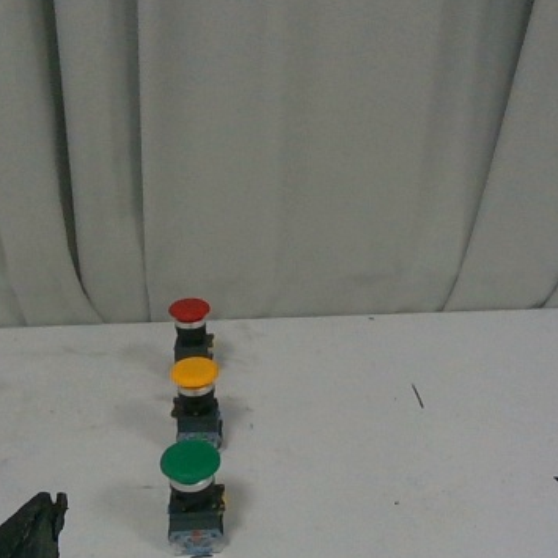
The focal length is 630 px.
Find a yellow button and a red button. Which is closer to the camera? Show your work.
Yellow button: pixel (194, 371), depth: about 47.8 cm
Red button: pixel (190, 308), depth: about 57.7 cm
Comparison: 47.8 < 57.7
Answer: yellow button
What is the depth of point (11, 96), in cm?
54.1
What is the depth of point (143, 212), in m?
0.62
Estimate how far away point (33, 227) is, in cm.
61.8
